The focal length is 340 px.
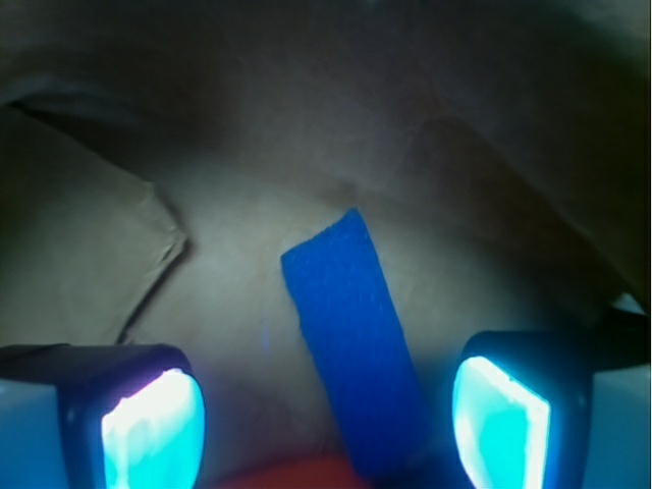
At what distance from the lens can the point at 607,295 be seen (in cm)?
10.0

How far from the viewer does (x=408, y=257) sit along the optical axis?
0.375 feet

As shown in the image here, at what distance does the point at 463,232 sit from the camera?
11.0 cm

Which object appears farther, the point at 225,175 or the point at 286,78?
the point at 225,175

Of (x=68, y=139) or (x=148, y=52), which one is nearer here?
(x=148, y=52)

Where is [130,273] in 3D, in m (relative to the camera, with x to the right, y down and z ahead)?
(-0.064, 0.009, 0.118)

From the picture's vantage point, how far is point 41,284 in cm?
11.7

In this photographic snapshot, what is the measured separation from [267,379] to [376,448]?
0.042 metres

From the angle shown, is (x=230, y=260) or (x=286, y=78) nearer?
(x=286, y=78)

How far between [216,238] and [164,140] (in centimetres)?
4.1

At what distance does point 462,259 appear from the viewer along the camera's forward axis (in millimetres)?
112

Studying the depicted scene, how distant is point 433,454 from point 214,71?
133mm

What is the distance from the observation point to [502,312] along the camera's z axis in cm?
11.1

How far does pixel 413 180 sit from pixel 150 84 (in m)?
0.093

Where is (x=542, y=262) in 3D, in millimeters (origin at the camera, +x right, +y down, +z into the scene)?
(76, 4, 106)

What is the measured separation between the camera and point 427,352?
0.363ft

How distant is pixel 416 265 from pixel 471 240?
2.0cm

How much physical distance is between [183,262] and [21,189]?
7.3 centimetres

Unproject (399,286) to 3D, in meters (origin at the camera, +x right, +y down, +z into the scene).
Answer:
(0.031, 0.013, 0.114)

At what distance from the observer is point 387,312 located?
0.315ft

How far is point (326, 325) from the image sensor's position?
9.7 cm
